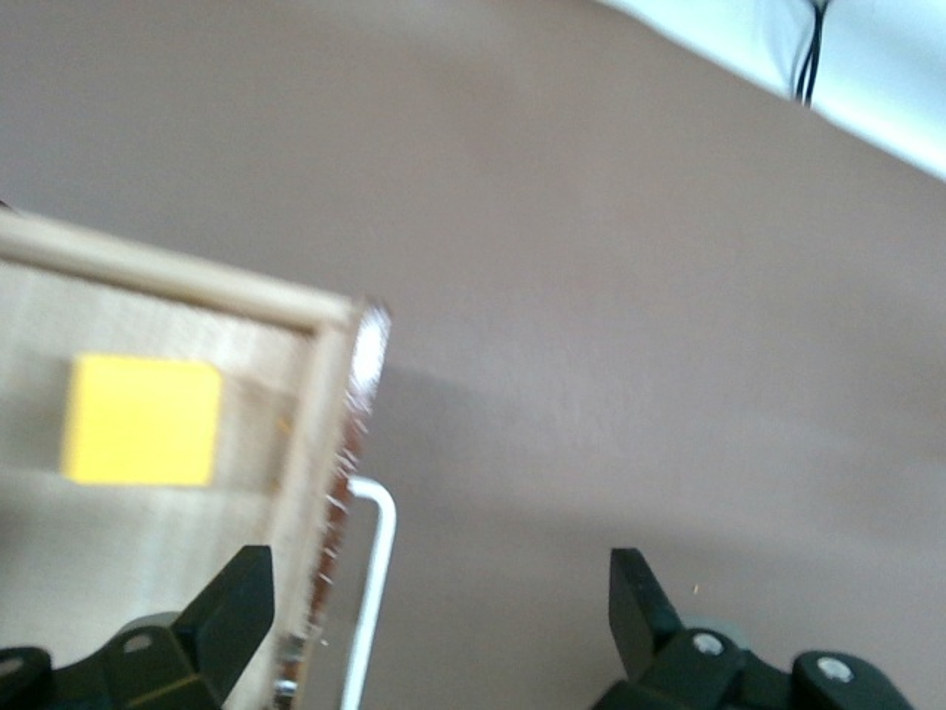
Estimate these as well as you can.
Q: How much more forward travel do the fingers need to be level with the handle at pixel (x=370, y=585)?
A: About 0.235 metres.
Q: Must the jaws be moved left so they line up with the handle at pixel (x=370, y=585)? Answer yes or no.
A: yes
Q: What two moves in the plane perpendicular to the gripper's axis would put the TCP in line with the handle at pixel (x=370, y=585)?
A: Left by 0.067 metres, down by 0.119 metres.
